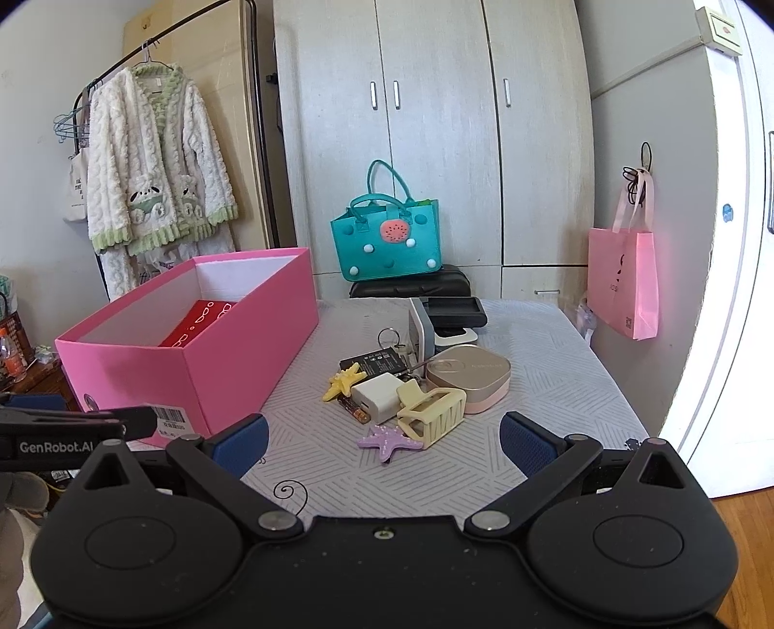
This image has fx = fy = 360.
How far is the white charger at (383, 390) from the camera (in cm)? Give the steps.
Real size: about 4.3 cm
Edge pixels: (365, 410), (397, 377)
Apparent size = sqrt((397 - 365)^2 + (410 - 377)^2) = 46 px
Distance = focal length * real size / apparent size = 360 * 4.3 / 46 = 33.7 cm
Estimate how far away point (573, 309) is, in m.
1.182
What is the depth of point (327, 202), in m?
1.145
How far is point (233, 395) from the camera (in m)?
0.292
